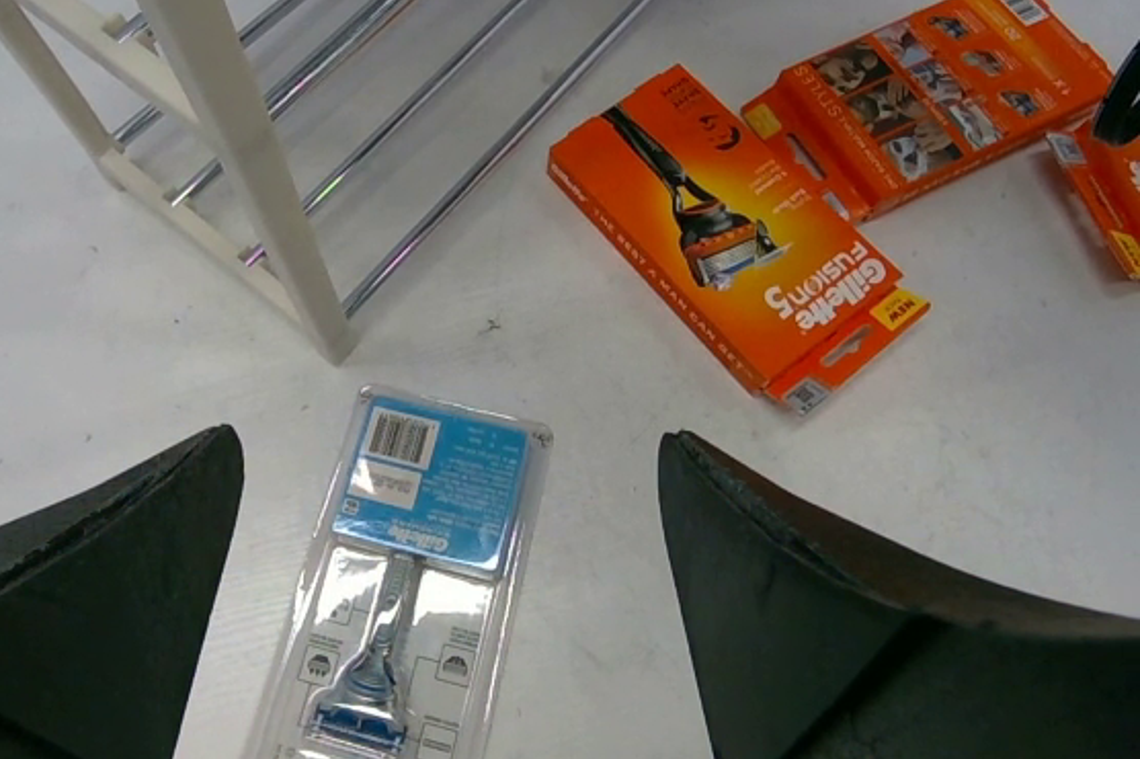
With x set to the chrome rod @ x=390, y=263's center column, would img[:, :x] contain the orange pack @ x=778, y=284's center?
Answer:
no
If the orange pack @ x=778, y=284 were moved to the other side of the chrome rod @ x=390, y=263, which way would it travel in the picture, left or right?
Answer:
left
